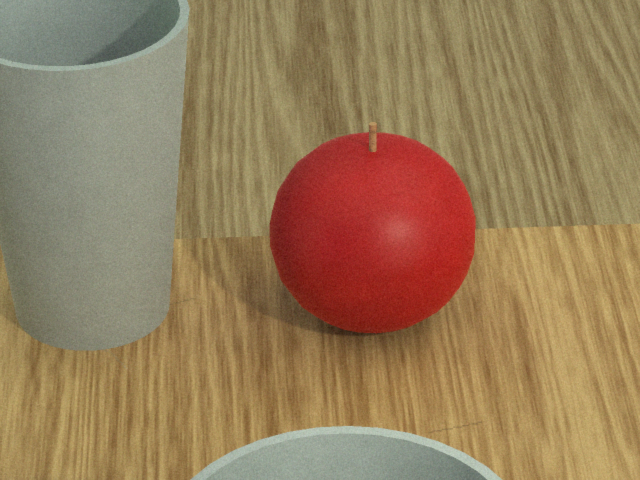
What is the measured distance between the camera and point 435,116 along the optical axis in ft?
8.373

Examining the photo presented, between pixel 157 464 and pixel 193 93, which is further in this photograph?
pixel 193 93

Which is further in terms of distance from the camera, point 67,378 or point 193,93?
point 193,93

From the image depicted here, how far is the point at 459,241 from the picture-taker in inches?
30.22

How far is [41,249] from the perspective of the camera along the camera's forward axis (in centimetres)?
76.2

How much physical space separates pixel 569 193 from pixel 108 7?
1666mm

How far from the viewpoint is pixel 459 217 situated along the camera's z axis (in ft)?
2.518

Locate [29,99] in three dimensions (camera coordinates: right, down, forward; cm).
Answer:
(-9.1, -4.4, 72.3)

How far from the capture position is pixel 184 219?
2.379 metres

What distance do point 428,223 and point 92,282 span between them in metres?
0.113

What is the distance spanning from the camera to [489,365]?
77.7cm

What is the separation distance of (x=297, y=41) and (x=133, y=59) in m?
1.990

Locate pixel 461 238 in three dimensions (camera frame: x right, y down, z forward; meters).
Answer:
(0.047, -0.001, 0.768)

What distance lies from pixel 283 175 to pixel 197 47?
1.004 feet

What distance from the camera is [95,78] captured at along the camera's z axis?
2.357 feet

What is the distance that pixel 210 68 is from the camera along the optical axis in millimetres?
2649

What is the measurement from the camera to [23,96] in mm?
723

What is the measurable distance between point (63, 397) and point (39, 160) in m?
0.082

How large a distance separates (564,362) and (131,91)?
0.174 meters

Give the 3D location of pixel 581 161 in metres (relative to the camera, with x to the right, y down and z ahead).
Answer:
(0.278, -0.084, 2.468)
